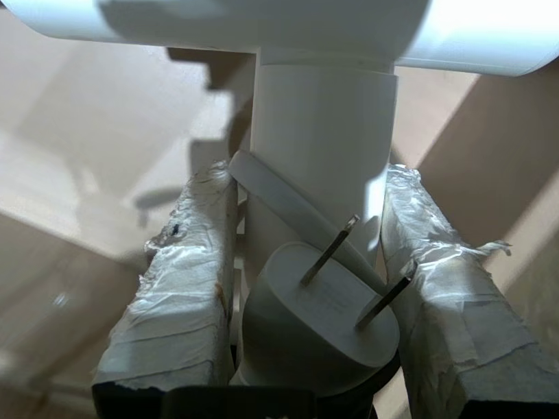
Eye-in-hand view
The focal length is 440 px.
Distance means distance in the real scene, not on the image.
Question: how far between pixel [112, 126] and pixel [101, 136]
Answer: The direct distance between pixel [112, 126] and pixel [101, 136] works out to 0.010m.

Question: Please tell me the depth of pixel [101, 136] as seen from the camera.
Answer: The estimated depth of pixel [101, 136] from the camera is 0.274m.

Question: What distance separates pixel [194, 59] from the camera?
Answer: Along the camera's viewing axis, pixel [194, 59] is 0.261m out.

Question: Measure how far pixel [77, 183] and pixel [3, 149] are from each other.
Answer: Pixel [77, 183] and pixel [3, 149] are 0.048m apart.

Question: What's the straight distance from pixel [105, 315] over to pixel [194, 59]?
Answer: The vector from pixel [105, 315] to pixel [194, 59] has a length of 0.175m.

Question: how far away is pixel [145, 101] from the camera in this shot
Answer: Pixel [145, 101] appears at a camera distance of 0.265m.

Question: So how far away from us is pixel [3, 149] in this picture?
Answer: Pixel [3, 149] lies at roughly 0.271m from the camera.

